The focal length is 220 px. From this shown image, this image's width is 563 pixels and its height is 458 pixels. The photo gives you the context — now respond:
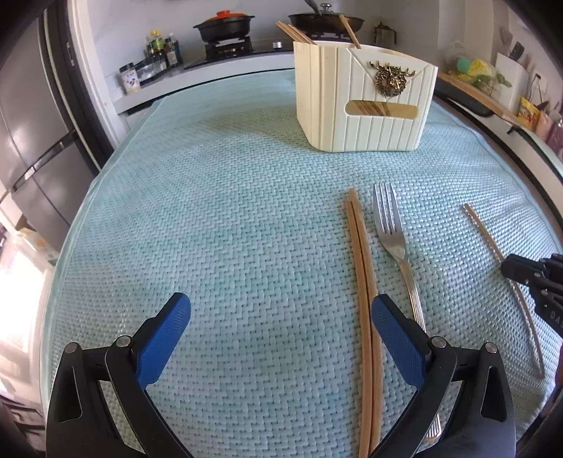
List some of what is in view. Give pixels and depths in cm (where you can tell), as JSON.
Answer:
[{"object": "black pot", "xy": [225, 26]}, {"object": "metal fork", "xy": [393, 242], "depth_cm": 15.8}, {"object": "light teal woven mat", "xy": [229, 218], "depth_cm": 18.8}, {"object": "cream ribbed utensil holder", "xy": [362, 102], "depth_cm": 18.5}, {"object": "pan", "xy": [325, 19]}]

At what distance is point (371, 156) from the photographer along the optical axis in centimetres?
23.2

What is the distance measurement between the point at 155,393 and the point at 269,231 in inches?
6.10

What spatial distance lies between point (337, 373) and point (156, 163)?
1.040ft

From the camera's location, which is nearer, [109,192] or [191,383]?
[191,383]

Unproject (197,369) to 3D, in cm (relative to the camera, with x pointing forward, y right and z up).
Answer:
(11.5, -5.4, -8.9)

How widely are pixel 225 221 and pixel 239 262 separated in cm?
4.5

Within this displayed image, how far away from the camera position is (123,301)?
0.14m

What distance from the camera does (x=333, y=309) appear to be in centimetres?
13.4

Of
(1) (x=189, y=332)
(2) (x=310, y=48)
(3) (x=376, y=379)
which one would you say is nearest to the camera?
(3) (x=376, y=379)

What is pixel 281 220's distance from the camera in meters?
0.18

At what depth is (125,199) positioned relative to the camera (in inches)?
8.93

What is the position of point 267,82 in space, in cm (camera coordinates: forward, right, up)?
(44.9, -3.0, 37.8)

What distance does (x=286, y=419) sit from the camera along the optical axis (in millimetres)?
93

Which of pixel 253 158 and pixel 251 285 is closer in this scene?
pixel 251 285

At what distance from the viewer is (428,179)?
0.20 meters

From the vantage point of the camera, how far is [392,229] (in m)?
0.17

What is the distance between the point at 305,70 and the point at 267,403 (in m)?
0.30
